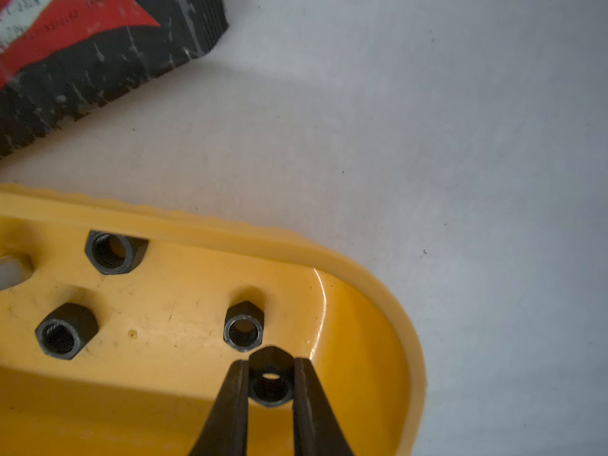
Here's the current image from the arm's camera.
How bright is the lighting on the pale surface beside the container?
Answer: Fairly dim and soft
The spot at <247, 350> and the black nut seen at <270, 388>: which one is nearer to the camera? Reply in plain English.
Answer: the black nut seen at <270, 388>
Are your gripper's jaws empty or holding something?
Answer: They are holding a dark hexagonal nut between their tips.
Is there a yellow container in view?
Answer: Yes, a yellow container with a rounded corner is in view.
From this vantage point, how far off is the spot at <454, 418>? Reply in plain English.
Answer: Its depth is about 17.7 cm.
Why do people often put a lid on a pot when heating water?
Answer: A lid keeps the heat in, so the water boils faster.
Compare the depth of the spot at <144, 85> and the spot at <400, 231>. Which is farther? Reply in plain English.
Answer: The spot at <400, 231> is farther.
